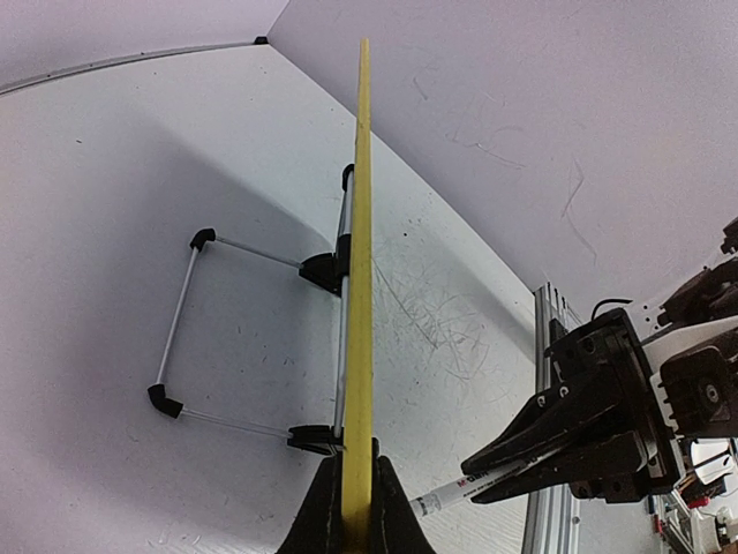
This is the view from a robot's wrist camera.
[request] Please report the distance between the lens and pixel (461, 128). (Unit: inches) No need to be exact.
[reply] 25 in
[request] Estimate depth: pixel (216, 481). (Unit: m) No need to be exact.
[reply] 0.21 m
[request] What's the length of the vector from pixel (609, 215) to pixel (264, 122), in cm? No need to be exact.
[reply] 61 cm
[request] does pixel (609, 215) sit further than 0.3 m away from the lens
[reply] yes
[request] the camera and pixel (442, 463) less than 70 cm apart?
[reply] yes
